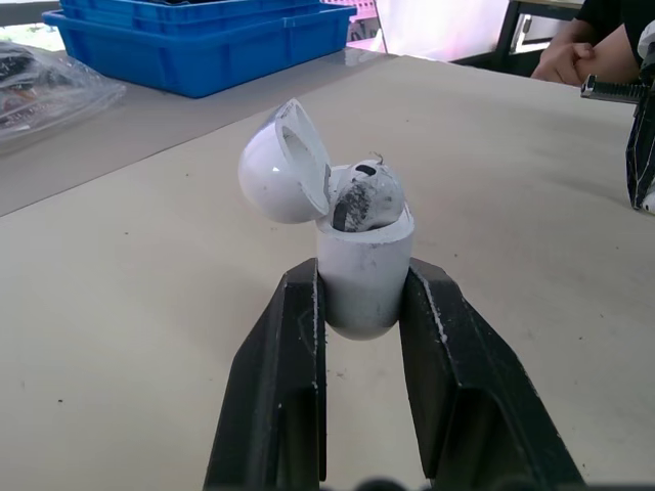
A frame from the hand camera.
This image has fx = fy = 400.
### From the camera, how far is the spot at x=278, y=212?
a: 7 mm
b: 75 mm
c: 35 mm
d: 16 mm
b: 75 mm

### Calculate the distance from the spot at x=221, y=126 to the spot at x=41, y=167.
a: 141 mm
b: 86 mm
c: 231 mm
a: 141 mm

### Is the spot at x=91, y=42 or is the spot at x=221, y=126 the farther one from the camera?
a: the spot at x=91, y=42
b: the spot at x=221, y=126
a: the spot at x=91, y=42

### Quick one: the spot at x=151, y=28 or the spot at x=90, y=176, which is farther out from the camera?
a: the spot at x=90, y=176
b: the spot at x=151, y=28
b: the spot at x=151, y=28

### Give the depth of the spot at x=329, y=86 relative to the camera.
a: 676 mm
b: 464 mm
b: 464 mm

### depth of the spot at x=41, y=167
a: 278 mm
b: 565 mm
a: 278 mm

